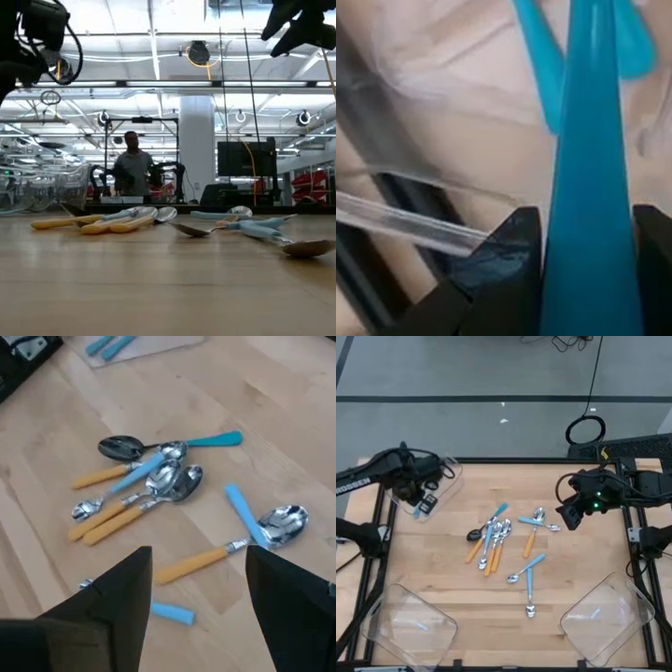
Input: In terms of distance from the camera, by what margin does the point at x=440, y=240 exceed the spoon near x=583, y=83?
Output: 7.8 inches.
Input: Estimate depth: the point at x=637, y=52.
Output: 9.6 inches.
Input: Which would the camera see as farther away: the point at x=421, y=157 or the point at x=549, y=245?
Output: The point at x=421, y=157.
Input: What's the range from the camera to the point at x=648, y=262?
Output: 3.4 inches.
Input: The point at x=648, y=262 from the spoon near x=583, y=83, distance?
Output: 1.2 inches.
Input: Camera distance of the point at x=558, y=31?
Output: 10.0 inches.
